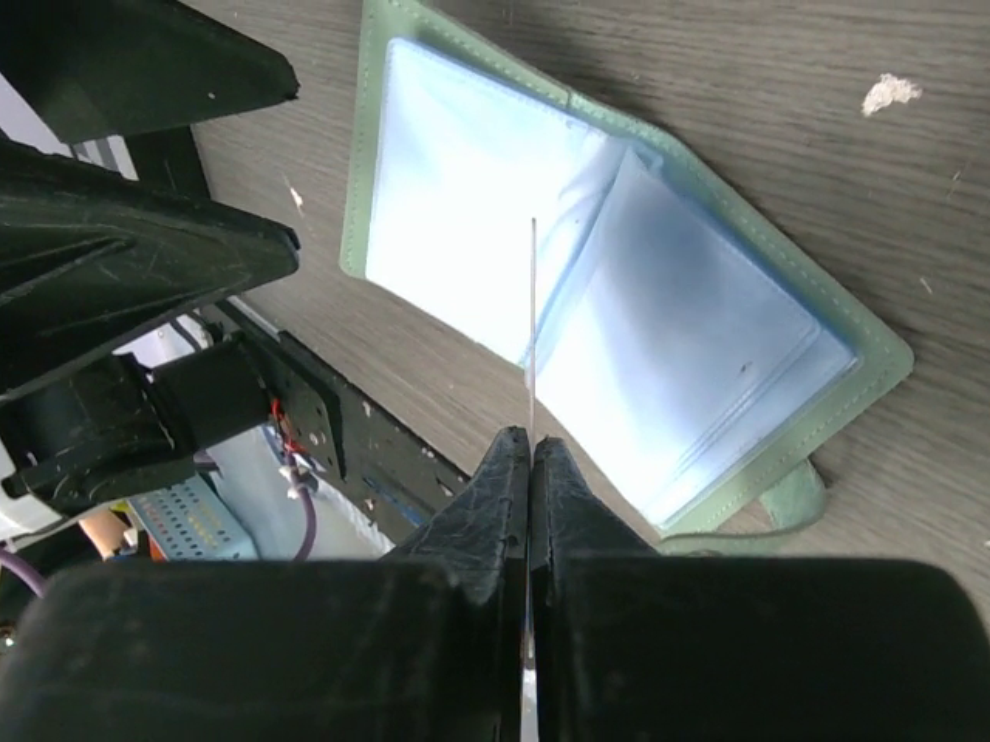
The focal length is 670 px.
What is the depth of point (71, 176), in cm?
13.6
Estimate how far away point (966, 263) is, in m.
0.126
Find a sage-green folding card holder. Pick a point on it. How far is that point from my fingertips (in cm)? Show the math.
Where the fingertips would meet: at (533, 449), depth ≈ 14.9 cm
Sage-green folding card holder: at (491, 153), depth ≈ 17.5 cm
Ahead = object depth − fingertip depth = 17.5 − 14.9 = 2.6 cm
Right of the fingertips ≈ -1.2 cm
Down from the fingertips ≈ -7.4 cm
Straight-line distance = √(ahead² + right² + down²) = √(2.6² + (-1.2)² + (-7.4)²) = 7.9 cm
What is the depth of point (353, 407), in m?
0.387
